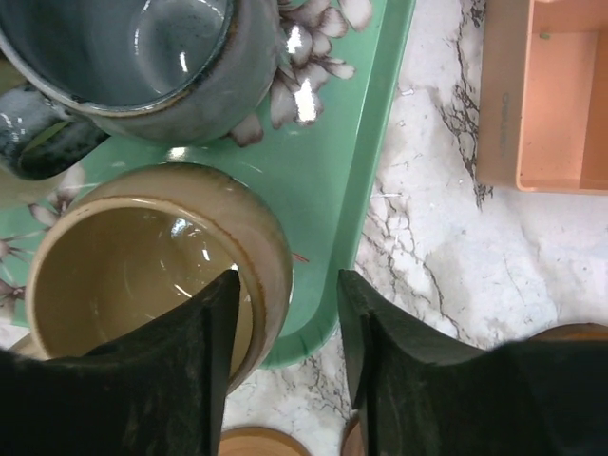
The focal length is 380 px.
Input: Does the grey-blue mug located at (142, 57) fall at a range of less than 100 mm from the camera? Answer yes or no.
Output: No.
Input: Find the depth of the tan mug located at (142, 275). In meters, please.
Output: About 0.192 m.
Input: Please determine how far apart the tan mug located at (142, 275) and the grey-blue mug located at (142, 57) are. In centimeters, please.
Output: About 11.2 cm.
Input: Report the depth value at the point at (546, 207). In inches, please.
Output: About 8.6 in.
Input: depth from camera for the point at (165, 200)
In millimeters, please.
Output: About 122 mm.
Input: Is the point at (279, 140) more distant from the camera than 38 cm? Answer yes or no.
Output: No.
